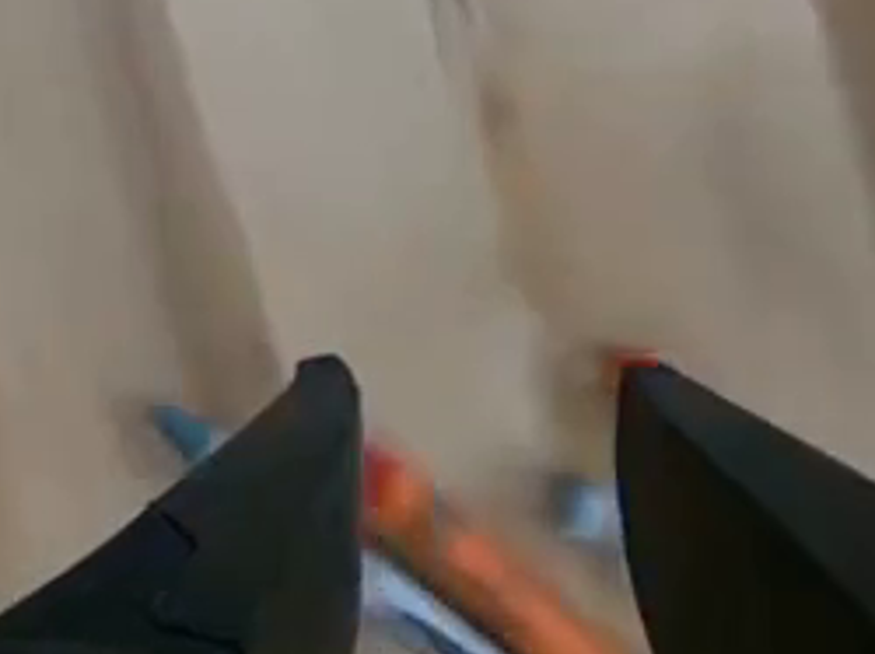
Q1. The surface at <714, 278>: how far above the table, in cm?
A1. It's 0.0 centimetres up.

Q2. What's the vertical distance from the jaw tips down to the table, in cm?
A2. The tips are 5.5 centimetres up.

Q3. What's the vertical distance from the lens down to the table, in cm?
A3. It's 16.3 centimetres up.

